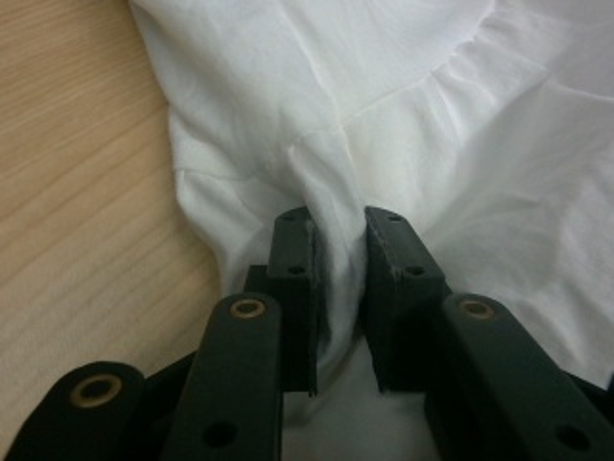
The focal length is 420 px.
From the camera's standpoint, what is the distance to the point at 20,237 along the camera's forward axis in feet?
0.356

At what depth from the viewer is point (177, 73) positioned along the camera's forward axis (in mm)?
120

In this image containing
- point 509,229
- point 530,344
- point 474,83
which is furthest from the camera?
point 474,83

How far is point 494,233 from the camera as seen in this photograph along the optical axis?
115 mm

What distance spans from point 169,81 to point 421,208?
0.269ft

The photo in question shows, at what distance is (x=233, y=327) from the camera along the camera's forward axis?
0.212 ft

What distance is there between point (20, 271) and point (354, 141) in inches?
3.77

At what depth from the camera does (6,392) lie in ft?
0.307

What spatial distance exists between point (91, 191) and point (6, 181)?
2.3cm

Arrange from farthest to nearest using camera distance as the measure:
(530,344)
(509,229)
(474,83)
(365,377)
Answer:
(474,83)
(509,229)
(365,377)
(530,344)

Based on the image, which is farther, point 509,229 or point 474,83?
point 474,83

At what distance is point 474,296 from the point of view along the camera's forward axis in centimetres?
7.3

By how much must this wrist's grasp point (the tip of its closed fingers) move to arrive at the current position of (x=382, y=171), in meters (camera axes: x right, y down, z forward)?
(0.014, -0.024, 0.005)

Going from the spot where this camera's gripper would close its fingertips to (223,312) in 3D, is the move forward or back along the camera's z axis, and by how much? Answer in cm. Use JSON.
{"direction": "back", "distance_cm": 4.6}

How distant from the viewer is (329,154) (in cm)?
10.1

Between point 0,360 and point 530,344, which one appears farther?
point 0,360

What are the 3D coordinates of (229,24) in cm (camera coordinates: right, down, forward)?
(-2.2, -5.8, 11.6)

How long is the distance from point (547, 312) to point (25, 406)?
0.420ft

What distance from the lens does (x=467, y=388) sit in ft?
0.196

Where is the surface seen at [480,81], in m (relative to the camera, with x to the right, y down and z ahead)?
(0.064, -0.055, 0.153)

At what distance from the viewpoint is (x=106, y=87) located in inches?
5.24

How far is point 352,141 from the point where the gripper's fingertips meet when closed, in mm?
34

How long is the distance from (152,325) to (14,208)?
50 mm

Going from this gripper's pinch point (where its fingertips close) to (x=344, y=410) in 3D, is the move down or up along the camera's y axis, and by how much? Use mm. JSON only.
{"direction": "down", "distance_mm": 29}

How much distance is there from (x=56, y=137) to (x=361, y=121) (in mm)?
91

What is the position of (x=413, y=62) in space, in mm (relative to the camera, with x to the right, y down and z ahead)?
(37, -58, 145)

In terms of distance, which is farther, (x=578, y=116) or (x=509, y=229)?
(x=578, y=116)
